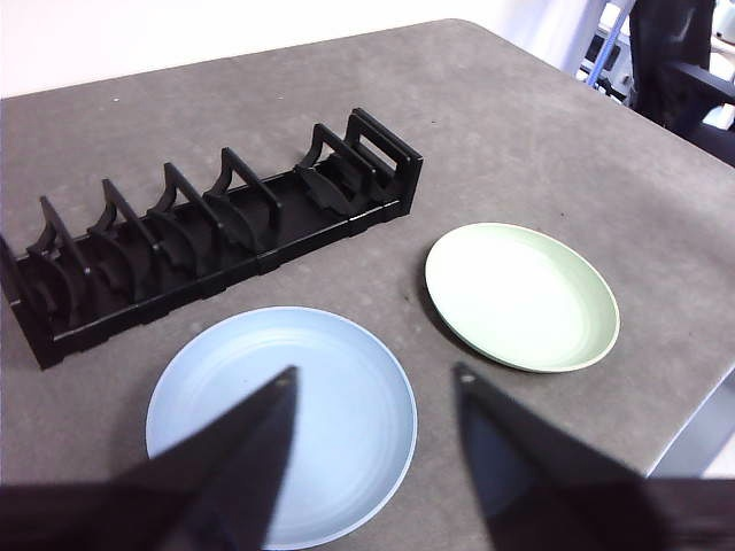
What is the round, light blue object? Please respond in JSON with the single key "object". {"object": "plate"}
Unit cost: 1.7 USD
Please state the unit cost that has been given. The unit cost given is 1.7 USD.
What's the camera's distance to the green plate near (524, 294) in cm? 55.6
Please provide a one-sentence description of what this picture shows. The picture shows a black rack, a light blue plate and a pale green plate on a grey table, with dark, blurred gripper fingers at the bottom edge.
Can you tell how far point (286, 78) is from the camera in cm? 79.7
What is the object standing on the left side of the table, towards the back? It is a black dish rack.
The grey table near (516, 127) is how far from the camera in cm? 81.1
